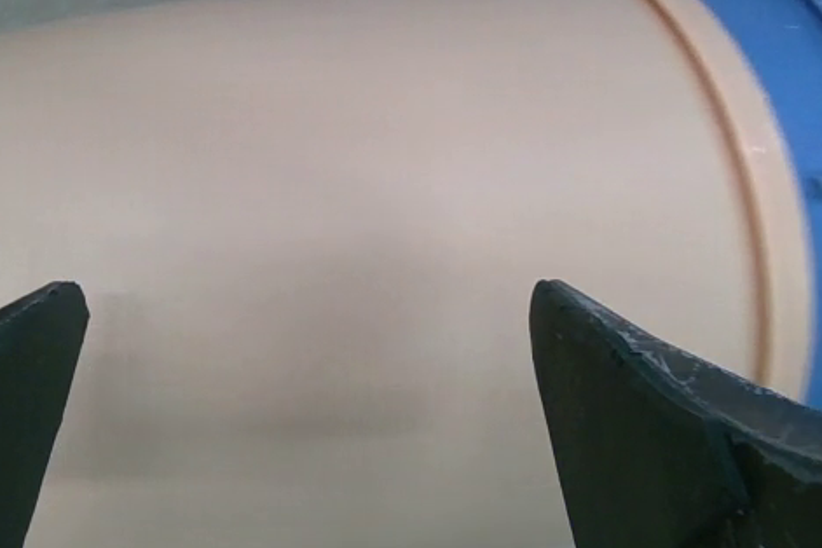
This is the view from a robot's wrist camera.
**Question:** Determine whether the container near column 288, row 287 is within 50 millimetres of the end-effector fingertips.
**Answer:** Yep

